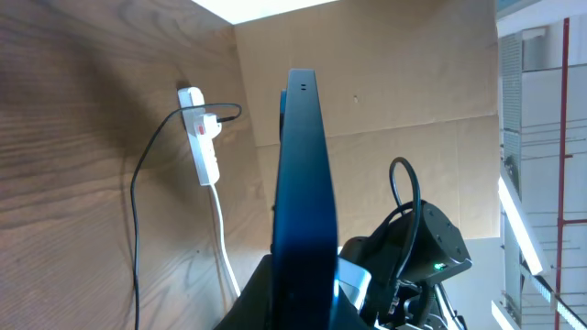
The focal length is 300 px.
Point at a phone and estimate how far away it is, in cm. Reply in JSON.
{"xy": [303, 174], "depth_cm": 7.4}
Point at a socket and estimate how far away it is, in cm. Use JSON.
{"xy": [205, 137], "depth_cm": 62.7}
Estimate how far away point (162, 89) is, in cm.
54.5
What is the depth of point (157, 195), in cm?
49.4
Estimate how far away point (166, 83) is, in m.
0.557
